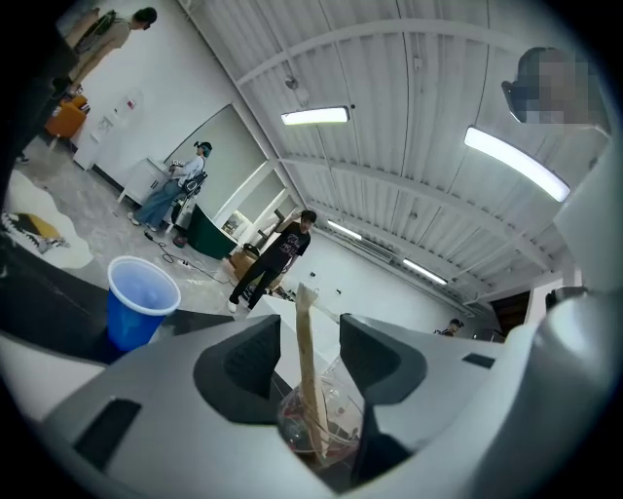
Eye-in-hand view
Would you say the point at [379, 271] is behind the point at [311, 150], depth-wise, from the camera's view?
yes
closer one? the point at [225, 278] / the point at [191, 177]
the point at [191, 177]
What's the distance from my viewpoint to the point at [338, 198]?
11.0 ft
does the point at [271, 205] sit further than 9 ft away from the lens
yes
